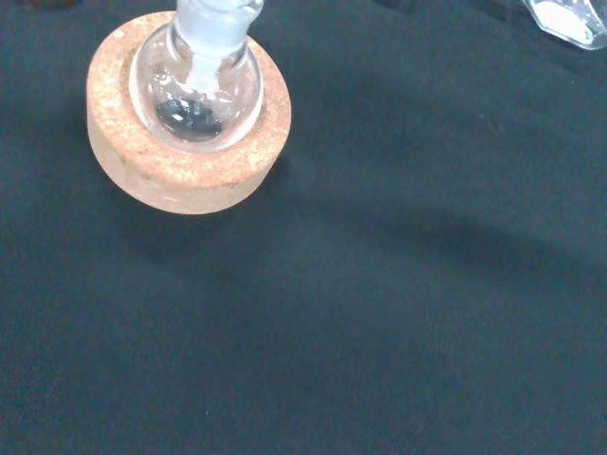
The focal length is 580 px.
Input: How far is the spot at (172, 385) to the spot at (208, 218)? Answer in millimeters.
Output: Somewhere around 68 mm.
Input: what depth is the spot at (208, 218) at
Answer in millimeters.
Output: Maybe 239 mm.
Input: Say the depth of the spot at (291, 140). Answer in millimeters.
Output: Close to 266 mm.
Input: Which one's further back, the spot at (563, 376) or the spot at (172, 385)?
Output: Farther: the spot at (563, 376)
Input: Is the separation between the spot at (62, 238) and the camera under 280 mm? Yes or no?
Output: Yes
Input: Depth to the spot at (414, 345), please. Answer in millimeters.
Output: Roughly 251 mm.
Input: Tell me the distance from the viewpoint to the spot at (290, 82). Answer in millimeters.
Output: The spot at (290, 82) sits about 277 mm away.
